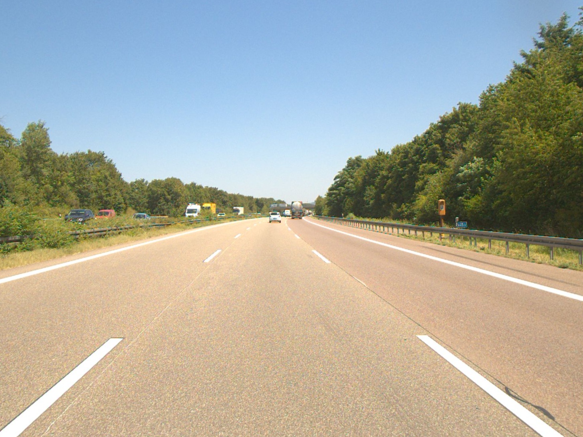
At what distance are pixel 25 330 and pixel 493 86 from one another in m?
51.7

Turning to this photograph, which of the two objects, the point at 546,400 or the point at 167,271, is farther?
the point at 167,271

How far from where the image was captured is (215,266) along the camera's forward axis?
17867 millimetres

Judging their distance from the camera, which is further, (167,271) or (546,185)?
(546,185)

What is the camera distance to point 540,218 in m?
34.9

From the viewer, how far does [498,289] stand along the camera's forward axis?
13160 millimetres

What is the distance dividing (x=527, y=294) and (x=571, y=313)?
2234mm

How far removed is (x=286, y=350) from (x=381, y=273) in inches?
371

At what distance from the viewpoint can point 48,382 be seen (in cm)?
575

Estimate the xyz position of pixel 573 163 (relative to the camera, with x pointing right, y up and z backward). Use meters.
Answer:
(13.72, 2.58, -31.67)

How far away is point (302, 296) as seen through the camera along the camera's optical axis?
11724mm

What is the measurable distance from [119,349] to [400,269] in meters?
11.5

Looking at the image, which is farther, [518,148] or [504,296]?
[518,148]

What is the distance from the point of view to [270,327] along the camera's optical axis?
865 centimetres

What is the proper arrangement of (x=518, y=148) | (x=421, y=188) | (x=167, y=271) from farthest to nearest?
(x=421, y=188)
(x=518, y=148)
(x=167, y=271)

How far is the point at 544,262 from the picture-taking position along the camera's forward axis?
20195mm

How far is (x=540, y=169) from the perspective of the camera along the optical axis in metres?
34.6

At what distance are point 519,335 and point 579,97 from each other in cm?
2587

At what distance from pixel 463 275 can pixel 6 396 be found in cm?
1255

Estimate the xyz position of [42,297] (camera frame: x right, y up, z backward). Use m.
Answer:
(-4.40, -1.32, -11.31)

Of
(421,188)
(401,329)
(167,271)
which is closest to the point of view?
(401,329)

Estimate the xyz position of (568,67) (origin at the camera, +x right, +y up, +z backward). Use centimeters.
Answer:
(1584, 826, -3713)

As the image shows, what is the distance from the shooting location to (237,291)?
1231 cm
